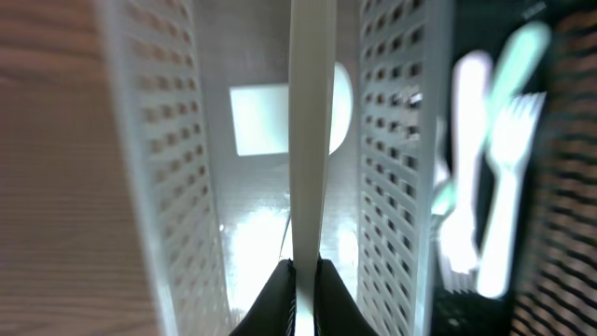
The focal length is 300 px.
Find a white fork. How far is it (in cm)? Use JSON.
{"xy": [510, 139], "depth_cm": 20.9}
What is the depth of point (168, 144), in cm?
20.9
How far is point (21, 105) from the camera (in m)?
0.20
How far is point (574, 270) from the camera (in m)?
0.19
